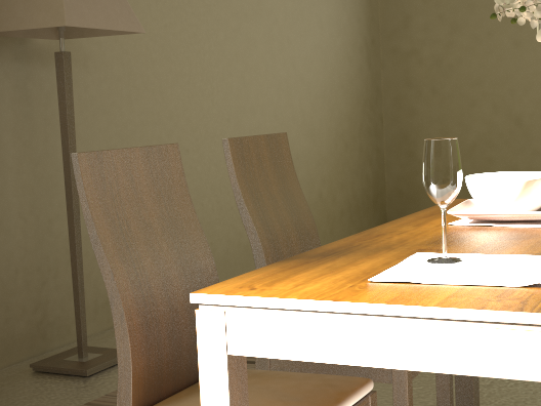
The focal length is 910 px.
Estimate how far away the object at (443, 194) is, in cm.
170.8
